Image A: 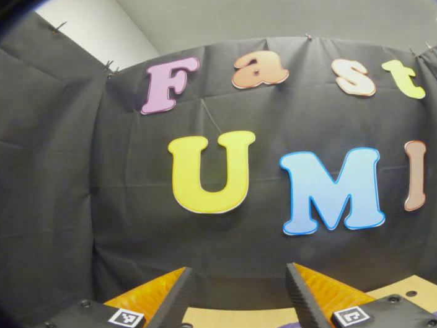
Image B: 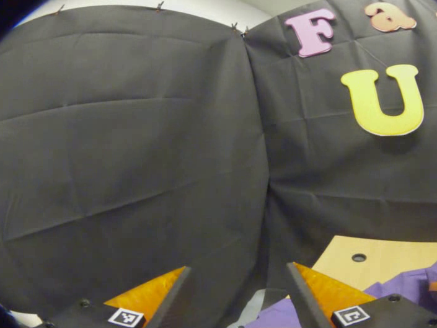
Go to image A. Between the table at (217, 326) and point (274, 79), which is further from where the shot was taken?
point (274, 79)
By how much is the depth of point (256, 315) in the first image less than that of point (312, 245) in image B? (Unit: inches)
15.3 inches
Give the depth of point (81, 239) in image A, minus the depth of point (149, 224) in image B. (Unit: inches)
4.5 inches
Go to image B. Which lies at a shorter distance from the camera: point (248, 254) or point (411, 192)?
point (411, 192)
